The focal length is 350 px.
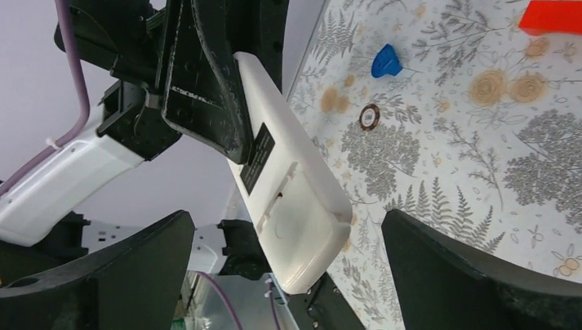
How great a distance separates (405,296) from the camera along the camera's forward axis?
0.395 ft

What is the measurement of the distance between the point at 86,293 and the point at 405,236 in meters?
0.096

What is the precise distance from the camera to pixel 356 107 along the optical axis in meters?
0.551

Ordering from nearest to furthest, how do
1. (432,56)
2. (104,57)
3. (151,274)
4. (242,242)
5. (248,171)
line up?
1. (151,274)
2. (248,171)
3. (104,57)
4. (432,56)
5. (242,242)

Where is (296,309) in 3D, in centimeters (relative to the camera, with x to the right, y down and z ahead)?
(1.0, 25.0, 60.6)

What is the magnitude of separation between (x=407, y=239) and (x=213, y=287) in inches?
35.54

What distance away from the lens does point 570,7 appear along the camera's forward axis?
299 millimetres

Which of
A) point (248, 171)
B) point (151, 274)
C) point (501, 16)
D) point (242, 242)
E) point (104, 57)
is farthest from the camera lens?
point (242, 242)

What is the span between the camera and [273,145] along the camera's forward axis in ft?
0.550

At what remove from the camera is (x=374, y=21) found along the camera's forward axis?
21.34 inches

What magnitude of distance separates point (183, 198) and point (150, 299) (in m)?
0.785

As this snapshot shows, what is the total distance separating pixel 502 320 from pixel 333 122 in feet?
1.769

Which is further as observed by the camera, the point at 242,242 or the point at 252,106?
the point at 242,242

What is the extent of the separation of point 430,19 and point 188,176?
0.604m

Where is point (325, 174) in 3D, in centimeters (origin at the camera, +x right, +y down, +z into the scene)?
(1.4, 0.4, 14.9)

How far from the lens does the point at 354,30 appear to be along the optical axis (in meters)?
0.580

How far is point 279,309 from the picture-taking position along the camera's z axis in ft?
2.133

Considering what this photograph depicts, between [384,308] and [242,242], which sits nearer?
[384,308]

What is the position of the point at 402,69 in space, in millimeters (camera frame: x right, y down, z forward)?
(150, -129, 481)

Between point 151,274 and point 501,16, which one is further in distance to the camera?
point 501,16

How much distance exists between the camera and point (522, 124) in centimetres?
34.1

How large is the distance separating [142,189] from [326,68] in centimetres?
48.8

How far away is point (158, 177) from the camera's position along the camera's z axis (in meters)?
0.802
